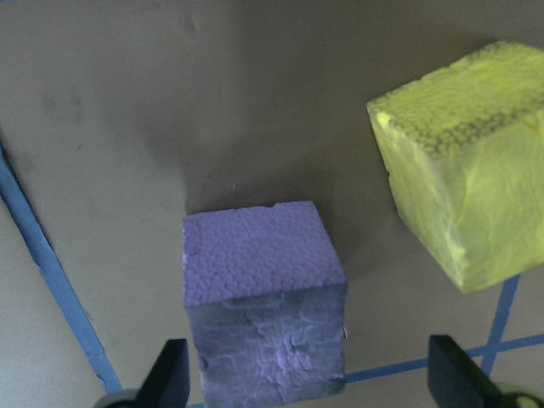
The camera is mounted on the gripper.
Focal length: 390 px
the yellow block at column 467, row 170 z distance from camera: 0.116 m.
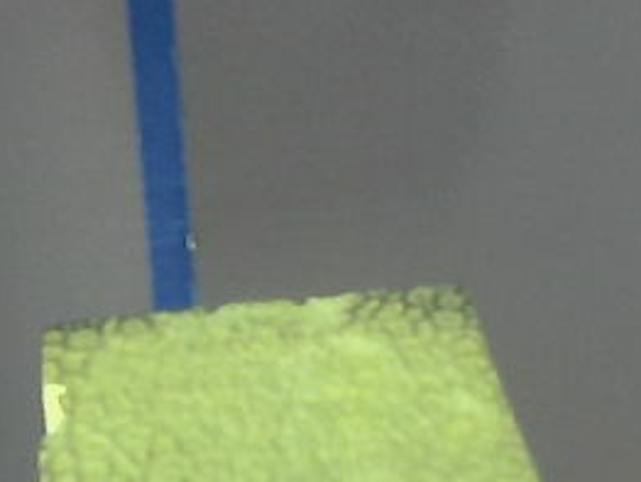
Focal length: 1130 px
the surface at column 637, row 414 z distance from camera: 0.307 m.
